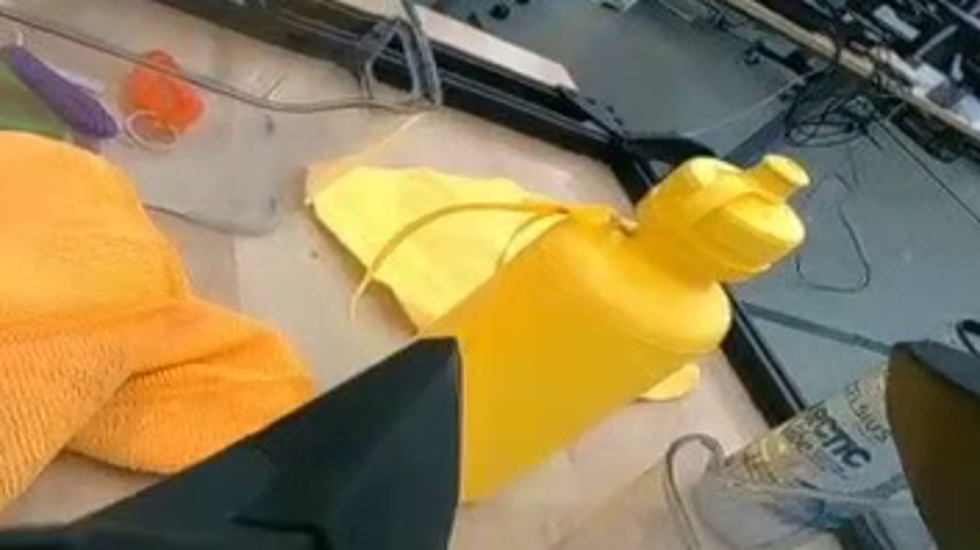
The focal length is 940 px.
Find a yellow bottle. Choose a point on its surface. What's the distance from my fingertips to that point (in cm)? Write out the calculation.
Where the fingertips would meet: pixel (670, 388), depth ~ 10.9 cm
Yellow bottle: pixel (595, 315), depth ~ 32.3 cm
Ahead = object depth - fingertip depth = 32.3 - 10.9 = 21.4 cm
Right of the fingertips ~ -0.5 cm
Down from the fingertips ~ 1.1 cm
Total distance = sqrt(ahead**2 + right**2 + down**2) = sqrt(21.4**2 + (-0.5)**2 + 1.1**2) = 21.4 cm
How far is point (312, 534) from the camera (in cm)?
6.5
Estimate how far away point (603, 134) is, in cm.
75.0
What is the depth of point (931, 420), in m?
0.100
